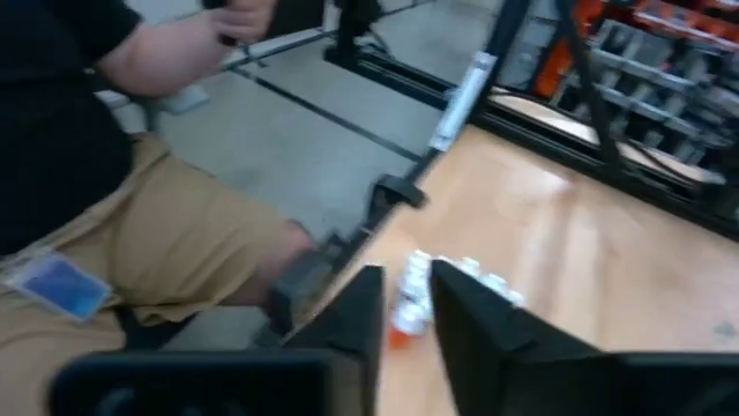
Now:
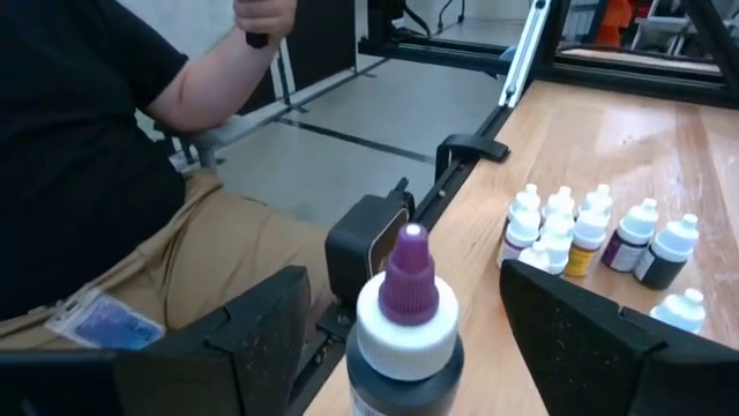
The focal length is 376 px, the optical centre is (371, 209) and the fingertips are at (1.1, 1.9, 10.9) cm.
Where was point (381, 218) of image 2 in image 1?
[308, 275]
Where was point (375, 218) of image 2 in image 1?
[304, 274]
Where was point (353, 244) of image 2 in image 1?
[286, 291]
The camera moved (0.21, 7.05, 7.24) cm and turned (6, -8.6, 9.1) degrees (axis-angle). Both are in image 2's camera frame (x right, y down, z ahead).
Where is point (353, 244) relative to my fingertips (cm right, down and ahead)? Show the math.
In image 1: (286, 291)
Lens distortion: small
Corrected for the turn = (286, 291) rotated by (-6, 8.6, -9.1) degrees = (359, 339)
Parallax in y = 339 - 244 = 95 px
Pixels from centre = 339 - 209 = 130 px
Depth = (focal length · move down - pixels from centre · move ahead) / parallax = (376 · 7.05 - 130 · 7.24) / 95 = (2650.8 - 941.2) / 95 = 1709.6 / 95 = 18.0 cm
Right of the camera = (x - centre x) · depth / focal length = (353 - 371) · 18.0 / 376 = -0.9 cm
Down from the camera = (y - centre y) · depth / focal length = (244 - 209) · 18.0 / 376 = 1.7 cm
Offset = (right, down, depth) - fingertips = (-0.9, 1.7, 18.0) - (1.1, 1.9, 10.9) = (-2.0, -0.2, 7.1) cm
Would closing now pinch that exact spot? no
